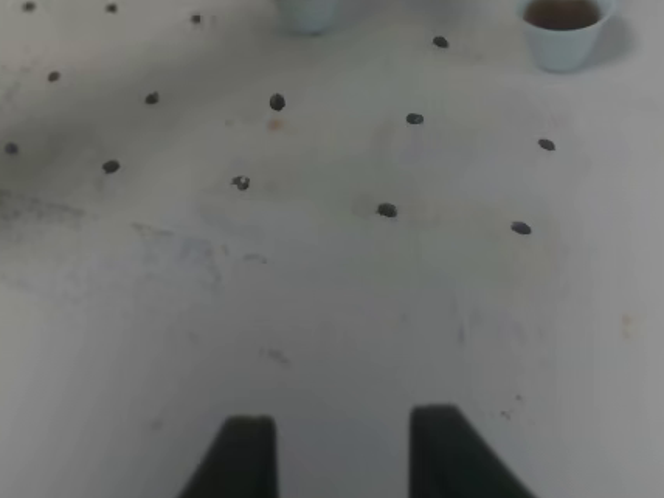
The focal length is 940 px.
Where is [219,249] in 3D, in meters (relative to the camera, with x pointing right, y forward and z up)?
(-0.062, 0.516, 0.000)

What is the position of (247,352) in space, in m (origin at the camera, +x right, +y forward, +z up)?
(-0.042, 0.470, -0.052)

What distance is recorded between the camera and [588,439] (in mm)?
423

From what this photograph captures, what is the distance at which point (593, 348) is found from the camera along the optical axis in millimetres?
454

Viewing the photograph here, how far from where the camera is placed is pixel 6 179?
568 mm

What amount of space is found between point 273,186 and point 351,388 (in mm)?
144

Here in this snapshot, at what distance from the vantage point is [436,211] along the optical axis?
0.519m

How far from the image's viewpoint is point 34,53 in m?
0.648

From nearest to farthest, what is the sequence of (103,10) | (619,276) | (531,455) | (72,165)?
(531,455) → (619,276) → (72,165) → (103,10)

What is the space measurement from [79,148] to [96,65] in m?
0.080

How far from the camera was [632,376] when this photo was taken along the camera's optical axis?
1.451 ft

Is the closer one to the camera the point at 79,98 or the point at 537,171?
the point at 537,171

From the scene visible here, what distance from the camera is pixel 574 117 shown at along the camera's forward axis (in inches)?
21.93

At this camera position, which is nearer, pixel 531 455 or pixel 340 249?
pixel 531 455

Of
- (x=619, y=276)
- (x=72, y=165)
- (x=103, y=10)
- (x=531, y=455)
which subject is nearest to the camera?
(x=531, y=455)

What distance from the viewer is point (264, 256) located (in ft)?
1.670

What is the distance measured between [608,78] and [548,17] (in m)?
0.054

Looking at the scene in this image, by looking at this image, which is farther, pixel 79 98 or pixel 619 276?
pixel 79 98

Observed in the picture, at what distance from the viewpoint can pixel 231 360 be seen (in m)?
0.467

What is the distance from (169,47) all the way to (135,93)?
0.050 metres

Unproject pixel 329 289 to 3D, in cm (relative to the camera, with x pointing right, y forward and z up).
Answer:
(-0.1, 49.1, -2.1)

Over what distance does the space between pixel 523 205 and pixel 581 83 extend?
4.27 inches

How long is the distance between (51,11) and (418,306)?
0.377 m
